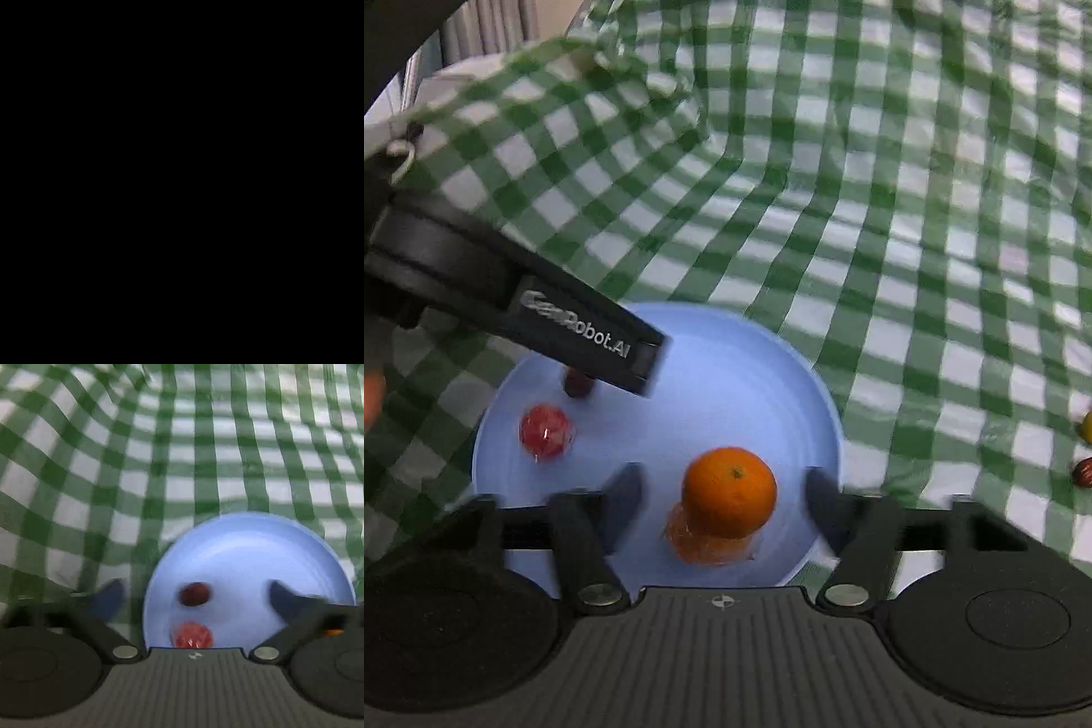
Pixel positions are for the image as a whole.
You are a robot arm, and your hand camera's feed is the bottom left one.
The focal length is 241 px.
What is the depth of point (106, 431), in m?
0.274
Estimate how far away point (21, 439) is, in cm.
16.4
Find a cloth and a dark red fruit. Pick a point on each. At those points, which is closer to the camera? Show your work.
Cloth: pixel (205, 436), depth ≈ 32.3 cm
Dark red fruit: pixel (194, 594), depth ≈ 19.6 cm
Compare the depths: 19.6 < 32.3
Answer: dark red fruit
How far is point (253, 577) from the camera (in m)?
0.222
